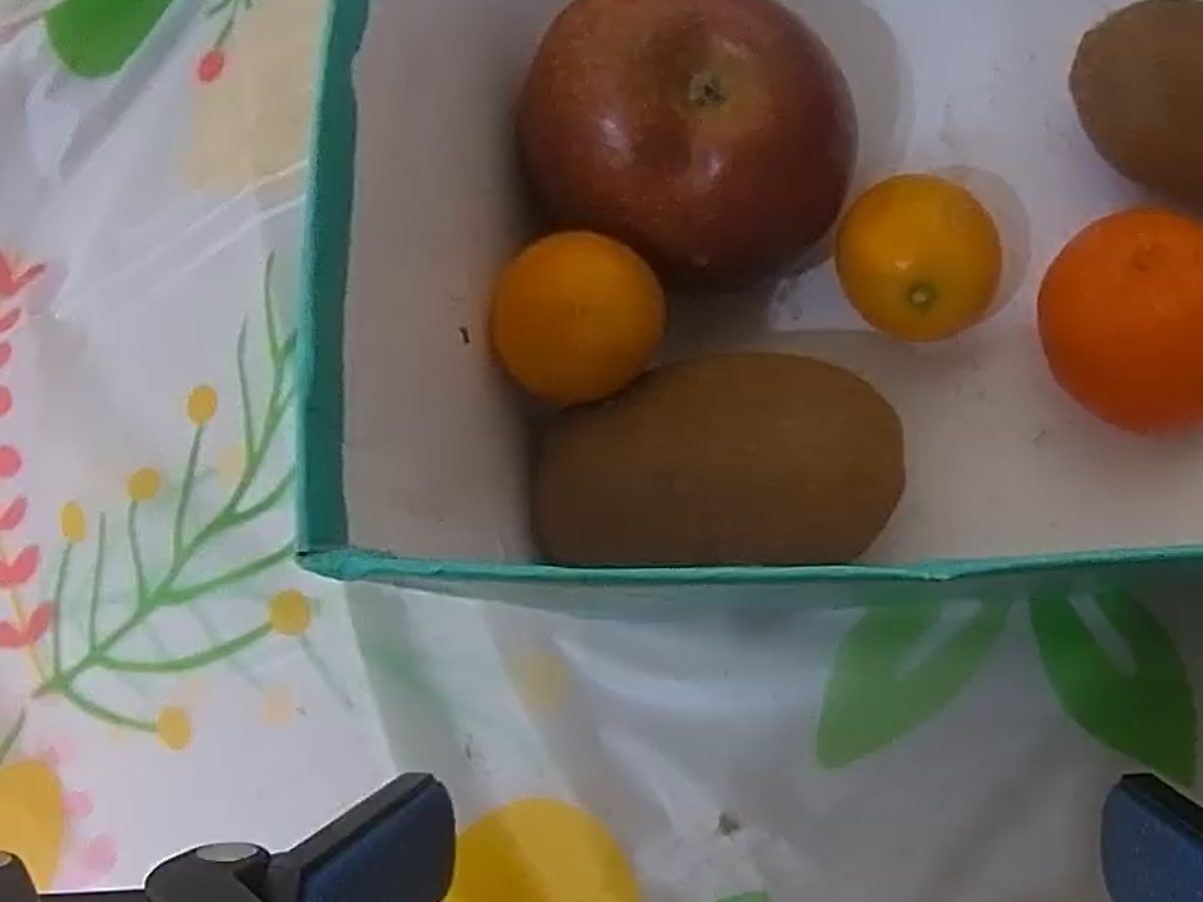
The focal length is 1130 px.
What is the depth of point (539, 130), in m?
0.198
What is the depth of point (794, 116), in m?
0.199
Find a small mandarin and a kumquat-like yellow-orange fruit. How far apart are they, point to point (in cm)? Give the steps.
Small mandarin: at (576, 316), depth ≈ 19.2 cm
Kumquat-like yellow-orange fruit: at (918, 256), depth ≈ 20.3 cm
Offset across the image ≈ 6.2 cm
Depth offset = 20.3 - 19.2 = 1.1 cm
Straight-line distance = √(offset across the image² + depth offset²) = √(6.2² + 1.1²) = 6.3 cm
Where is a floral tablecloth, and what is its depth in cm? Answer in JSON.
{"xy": [20, 579], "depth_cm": 26.3}
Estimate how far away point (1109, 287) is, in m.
0.192
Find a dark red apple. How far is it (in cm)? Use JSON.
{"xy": [689, 124], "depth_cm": 19.4}
